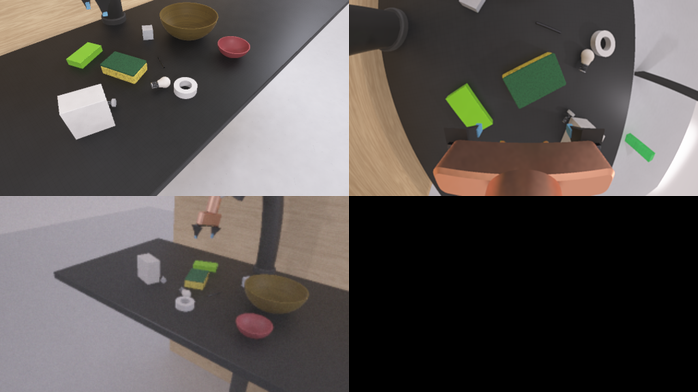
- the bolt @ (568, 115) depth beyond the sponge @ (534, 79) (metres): 0.066
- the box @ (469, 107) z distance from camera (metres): 0.288
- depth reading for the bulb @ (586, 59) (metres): 0.294
